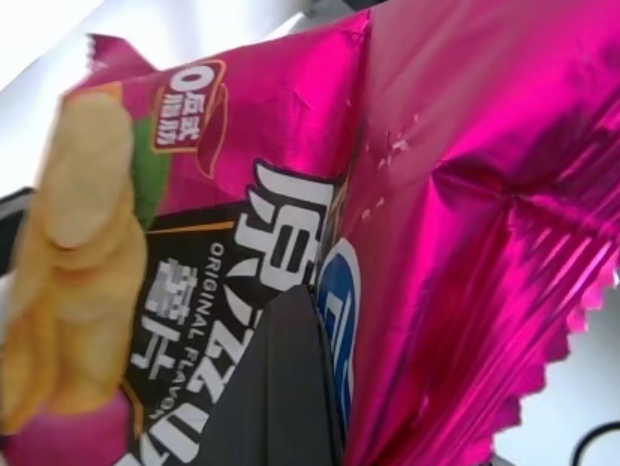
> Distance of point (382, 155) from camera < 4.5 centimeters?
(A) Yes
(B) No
(B) No
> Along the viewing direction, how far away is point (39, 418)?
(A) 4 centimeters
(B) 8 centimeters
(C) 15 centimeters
(C) 15 centimeters
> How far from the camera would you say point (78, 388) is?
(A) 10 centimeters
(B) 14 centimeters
(B) 14 centimeters
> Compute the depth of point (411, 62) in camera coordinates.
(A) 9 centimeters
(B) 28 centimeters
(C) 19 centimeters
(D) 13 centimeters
(A) 9 centimeters
